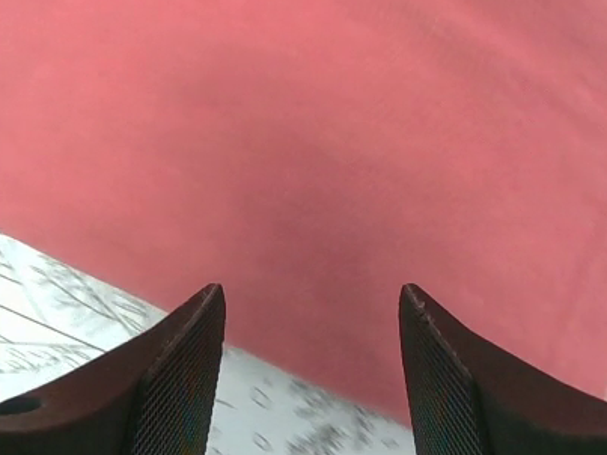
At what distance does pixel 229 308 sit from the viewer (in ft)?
0.621

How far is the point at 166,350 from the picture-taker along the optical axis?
100 mm

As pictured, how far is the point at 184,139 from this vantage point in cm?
18.4

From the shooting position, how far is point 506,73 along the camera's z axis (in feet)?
0.604

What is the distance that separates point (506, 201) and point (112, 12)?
0.447 ft

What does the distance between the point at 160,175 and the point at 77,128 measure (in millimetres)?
29

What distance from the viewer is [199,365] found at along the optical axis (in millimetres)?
116

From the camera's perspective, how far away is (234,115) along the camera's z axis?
18.4 centimetres

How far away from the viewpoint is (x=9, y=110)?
18.3 cm

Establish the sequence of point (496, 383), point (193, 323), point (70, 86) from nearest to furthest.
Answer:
point (496, 383), point (193, 323), point (70, 86)

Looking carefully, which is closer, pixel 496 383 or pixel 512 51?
pixel 496 383

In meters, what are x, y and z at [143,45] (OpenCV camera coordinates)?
(-0.049, -0.056, 0.182)

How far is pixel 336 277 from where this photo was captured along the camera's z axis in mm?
189

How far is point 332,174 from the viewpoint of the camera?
0.186 metres

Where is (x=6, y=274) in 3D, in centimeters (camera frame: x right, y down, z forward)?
(-9.5, 1.5, 19.0)

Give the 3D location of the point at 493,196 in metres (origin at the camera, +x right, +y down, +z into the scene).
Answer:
(0.060, -0.010, 0.187)

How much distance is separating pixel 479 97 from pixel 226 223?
8.9 centimetres

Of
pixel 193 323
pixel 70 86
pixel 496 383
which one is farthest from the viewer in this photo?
pixel 70 86

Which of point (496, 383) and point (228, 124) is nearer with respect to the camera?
point (496, 383)

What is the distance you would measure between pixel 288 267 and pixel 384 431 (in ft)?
0.210

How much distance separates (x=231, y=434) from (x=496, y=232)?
108mm

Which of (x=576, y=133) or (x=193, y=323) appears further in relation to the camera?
(x=576, y=133)

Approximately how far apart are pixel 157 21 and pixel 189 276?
0.260 feet
